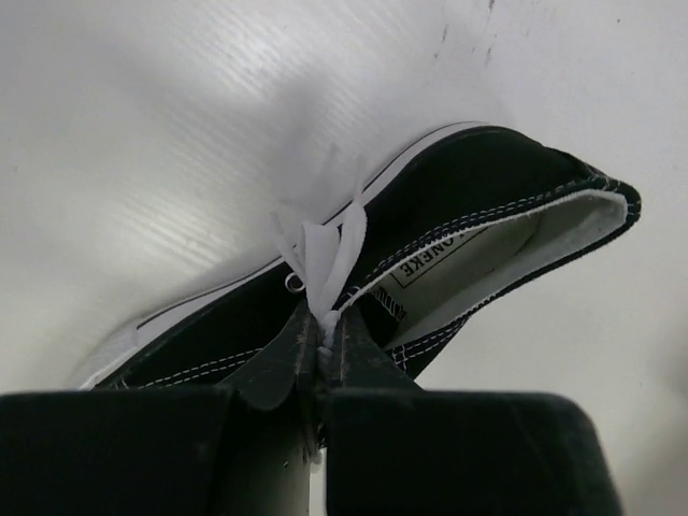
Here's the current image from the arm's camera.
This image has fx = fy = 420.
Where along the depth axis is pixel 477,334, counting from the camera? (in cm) 21.2cm.
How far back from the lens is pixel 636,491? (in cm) 26.7cm.
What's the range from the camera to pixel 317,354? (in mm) 113mm.
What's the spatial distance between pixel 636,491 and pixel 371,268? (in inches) 10.5in.
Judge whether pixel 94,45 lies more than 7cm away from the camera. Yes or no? Yes.
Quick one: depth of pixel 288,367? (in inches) 3.4in.
